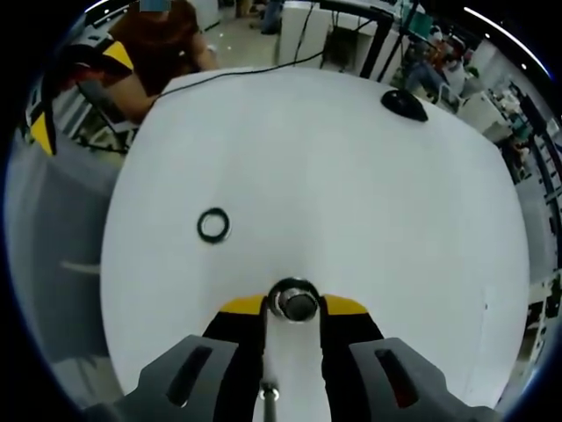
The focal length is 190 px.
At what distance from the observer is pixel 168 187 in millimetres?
181

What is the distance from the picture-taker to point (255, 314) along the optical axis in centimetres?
8.0

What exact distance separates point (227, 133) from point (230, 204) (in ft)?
0.327

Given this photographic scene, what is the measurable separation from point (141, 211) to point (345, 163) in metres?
0.248

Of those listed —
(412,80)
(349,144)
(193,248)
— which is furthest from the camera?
(412,80)

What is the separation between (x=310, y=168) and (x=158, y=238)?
0.599ft

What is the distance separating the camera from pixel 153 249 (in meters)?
0.157

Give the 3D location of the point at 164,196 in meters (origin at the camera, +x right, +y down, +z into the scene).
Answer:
(-0.138, -0.021, 0.177)

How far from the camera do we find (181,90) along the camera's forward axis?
0.247m

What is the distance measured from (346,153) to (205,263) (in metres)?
0.200

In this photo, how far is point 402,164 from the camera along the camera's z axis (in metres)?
0.218

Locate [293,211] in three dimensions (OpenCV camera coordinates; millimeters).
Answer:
(6, -3, 182)

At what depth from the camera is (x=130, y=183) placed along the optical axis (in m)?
0.179

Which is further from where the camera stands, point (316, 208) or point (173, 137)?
point (173, 137)

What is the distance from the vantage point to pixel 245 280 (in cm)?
15.6

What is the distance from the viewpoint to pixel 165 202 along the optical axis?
0.175m

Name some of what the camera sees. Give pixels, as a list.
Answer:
- large upright bolt (297,307)
- large washer (278,294)

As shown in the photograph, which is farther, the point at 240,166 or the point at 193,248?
the point at 240,166
